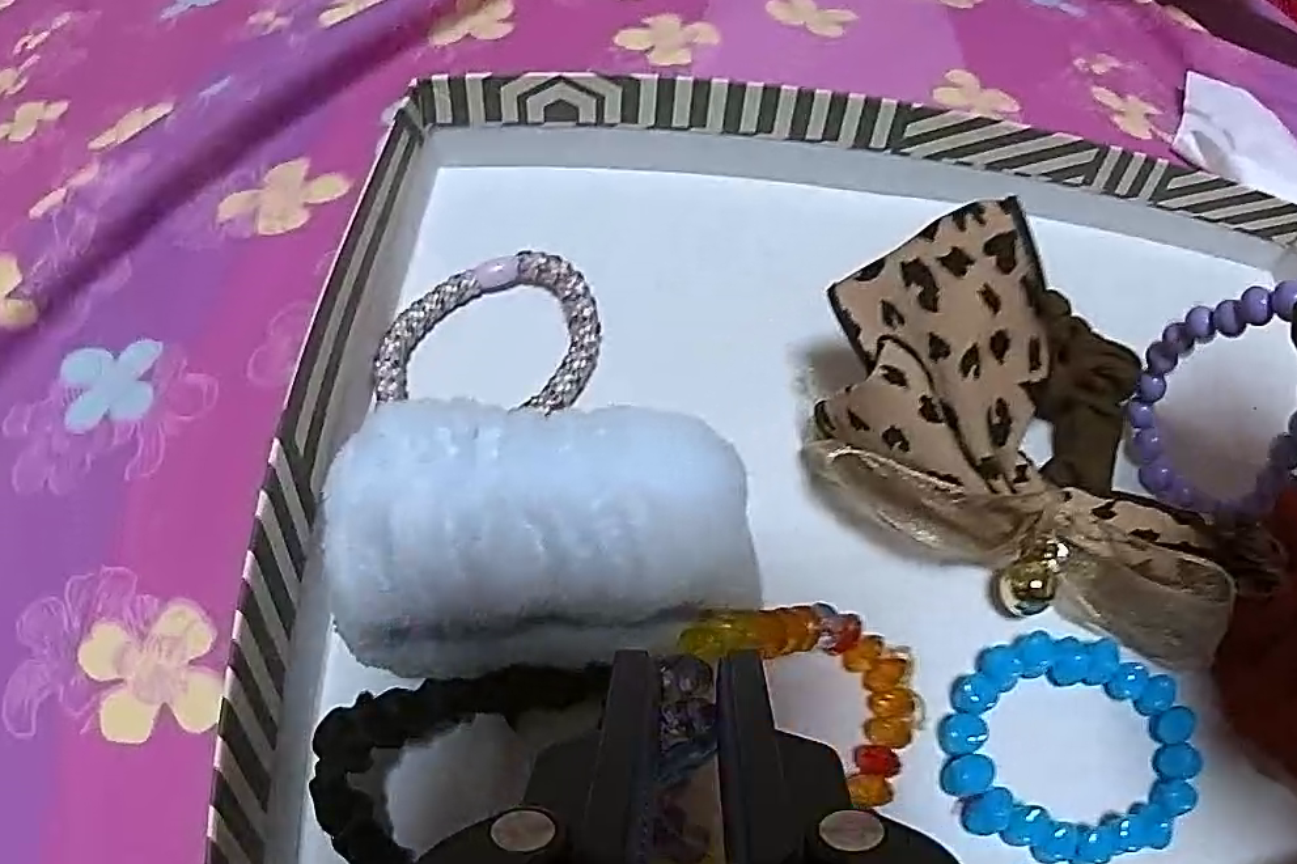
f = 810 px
Let me know the length of the white fluffy scrunchie. I need it in centimeters.
Answer:
7.8
For my lab report, what is the width of the white fluffy scrunchie? I need it in centimeters.
Answer:
4.6
Where along the depth axis is the white fluffy scrunchie, counting from the camera? I need it in centimeters.
Answer:
13.2
